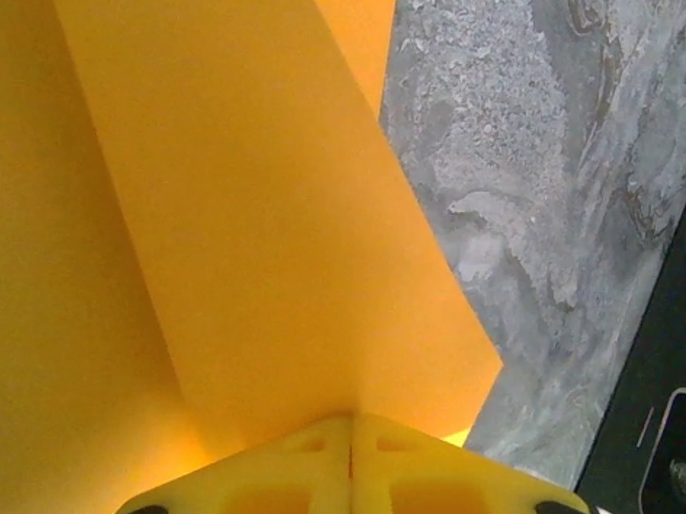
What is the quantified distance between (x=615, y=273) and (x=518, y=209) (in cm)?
12.1

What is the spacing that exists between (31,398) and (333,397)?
44 mm

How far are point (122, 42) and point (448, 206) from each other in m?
0.100

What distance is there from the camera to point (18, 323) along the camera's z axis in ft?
0.255

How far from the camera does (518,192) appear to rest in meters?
0.174

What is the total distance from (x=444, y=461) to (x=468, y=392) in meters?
0.038

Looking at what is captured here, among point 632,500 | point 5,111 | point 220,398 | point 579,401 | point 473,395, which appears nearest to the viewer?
point 5,111

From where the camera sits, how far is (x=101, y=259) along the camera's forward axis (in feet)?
0.275

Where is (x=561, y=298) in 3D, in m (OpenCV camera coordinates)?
(0.087, 0.016, 0.228)

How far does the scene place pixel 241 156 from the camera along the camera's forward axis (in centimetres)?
7.1

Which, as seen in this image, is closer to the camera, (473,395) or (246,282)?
(246,282)

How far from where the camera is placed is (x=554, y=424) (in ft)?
0.876

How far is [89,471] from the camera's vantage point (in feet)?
0.304

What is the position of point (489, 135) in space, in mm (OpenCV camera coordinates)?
(39, -33, 153)

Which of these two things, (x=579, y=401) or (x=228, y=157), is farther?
(x=579, y=401)

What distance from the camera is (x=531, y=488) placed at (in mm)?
67

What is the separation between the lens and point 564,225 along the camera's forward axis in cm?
20.8

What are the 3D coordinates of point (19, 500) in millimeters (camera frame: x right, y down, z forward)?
(-48, 36, 86)

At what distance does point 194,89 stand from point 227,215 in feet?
0.055

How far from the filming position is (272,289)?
80mm

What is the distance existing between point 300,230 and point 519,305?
5.58 inches

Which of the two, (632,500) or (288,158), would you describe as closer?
(288,158)

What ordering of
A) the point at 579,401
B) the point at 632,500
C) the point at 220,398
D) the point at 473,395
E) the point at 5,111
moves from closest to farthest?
1. the point at 5,111
2. the point at 220,398
3. the point at 473,395
4. the point at 579,401
5. the point at 632,500
